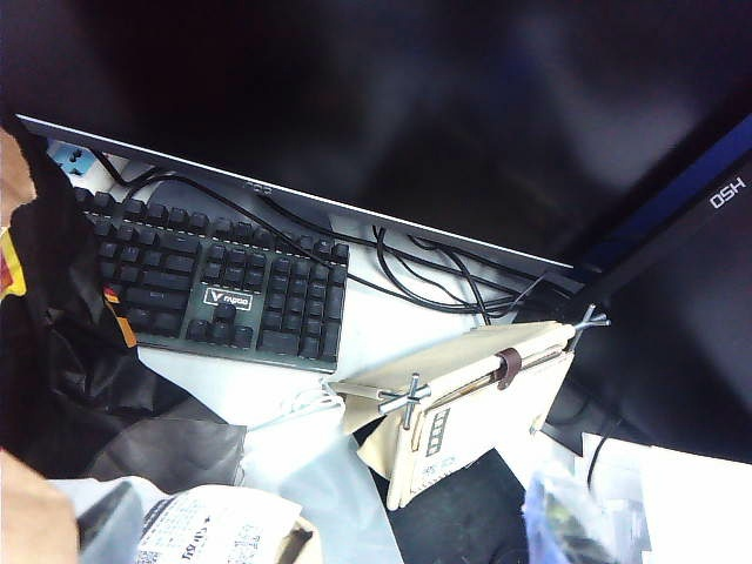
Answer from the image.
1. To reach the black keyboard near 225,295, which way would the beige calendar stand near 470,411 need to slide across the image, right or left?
left
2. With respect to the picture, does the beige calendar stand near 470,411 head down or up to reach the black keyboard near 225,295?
up
